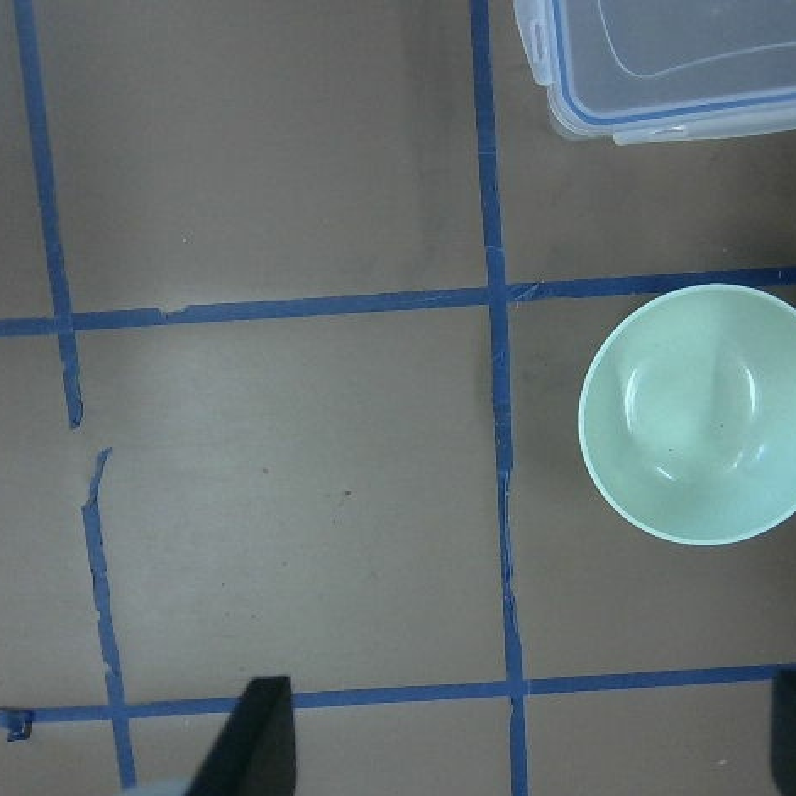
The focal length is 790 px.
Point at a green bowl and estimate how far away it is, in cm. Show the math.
Position in the image: (712, 410)
Edges: (710, 285), (710, 544)
Size in the image = 544 − 285 = 259 px
True size ≈ 13.4 cm
Depth = focal length × true size ÷ size in the image = 790 × 13.4 ÷ 259 = 40.9 cm
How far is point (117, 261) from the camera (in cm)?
43.7
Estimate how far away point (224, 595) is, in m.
0.471
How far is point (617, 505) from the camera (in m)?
0.405
